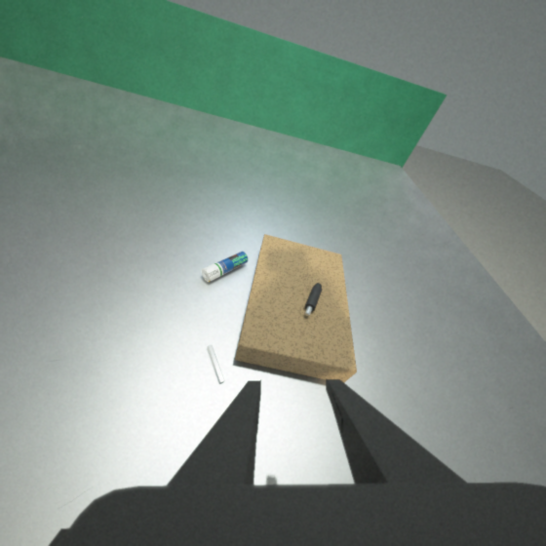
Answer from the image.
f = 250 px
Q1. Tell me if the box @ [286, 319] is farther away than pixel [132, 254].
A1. no

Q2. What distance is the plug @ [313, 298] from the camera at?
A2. 11.2 inches or so.

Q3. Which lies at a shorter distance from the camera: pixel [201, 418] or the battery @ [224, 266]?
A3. Going with pixel [201, 418].

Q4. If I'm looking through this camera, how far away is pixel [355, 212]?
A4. Its depth is about 21.8 inches.

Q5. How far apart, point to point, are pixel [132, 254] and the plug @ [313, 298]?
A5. About 9.3 inches apart.

